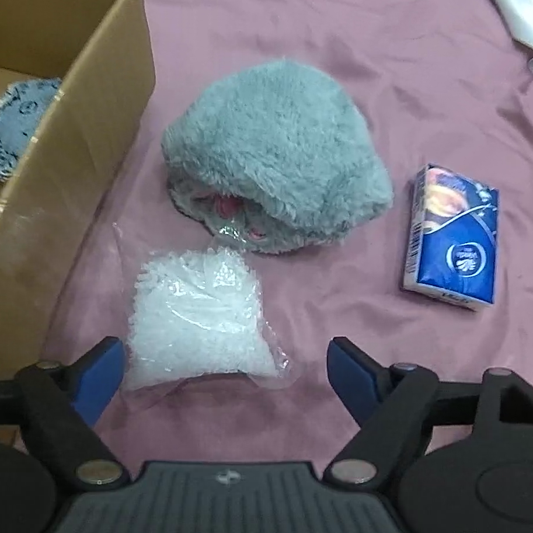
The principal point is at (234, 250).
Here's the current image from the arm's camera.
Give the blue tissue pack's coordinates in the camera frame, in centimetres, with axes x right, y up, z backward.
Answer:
(11.7, -0.2, -20.2)
